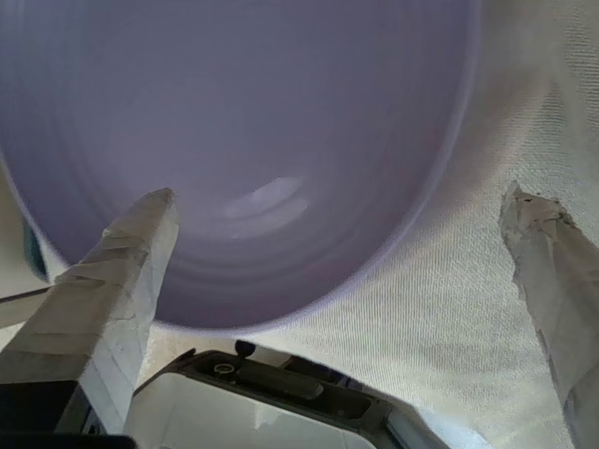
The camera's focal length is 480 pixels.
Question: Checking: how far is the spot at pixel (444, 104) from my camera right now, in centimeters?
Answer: About 14.1cm.

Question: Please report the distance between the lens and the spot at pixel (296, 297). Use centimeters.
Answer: About 16.9cm.

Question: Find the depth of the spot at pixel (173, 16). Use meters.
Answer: About 0.188m.

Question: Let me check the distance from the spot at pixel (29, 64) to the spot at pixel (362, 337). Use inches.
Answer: About 7.1in.

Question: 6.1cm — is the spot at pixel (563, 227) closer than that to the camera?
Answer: No.

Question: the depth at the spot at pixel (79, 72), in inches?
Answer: About 8.2in.

